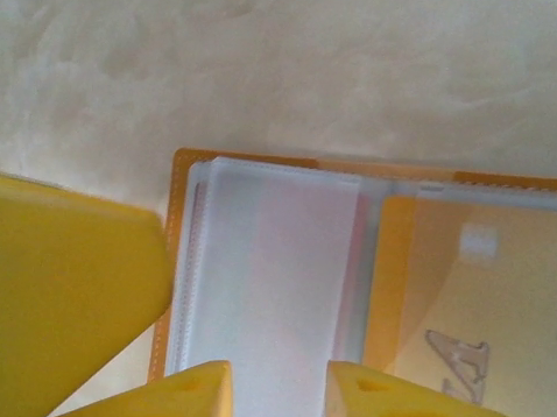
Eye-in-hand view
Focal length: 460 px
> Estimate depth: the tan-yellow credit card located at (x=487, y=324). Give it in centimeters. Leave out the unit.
11.4
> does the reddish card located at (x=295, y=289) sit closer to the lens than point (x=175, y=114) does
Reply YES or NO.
YES
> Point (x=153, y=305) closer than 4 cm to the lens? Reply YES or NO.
NO
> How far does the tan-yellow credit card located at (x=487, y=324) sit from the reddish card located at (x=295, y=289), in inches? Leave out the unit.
2.2
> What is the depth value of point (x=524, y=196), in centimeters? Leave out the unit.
11.5
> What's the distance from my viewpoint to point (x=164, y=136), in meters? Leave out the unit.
0.190
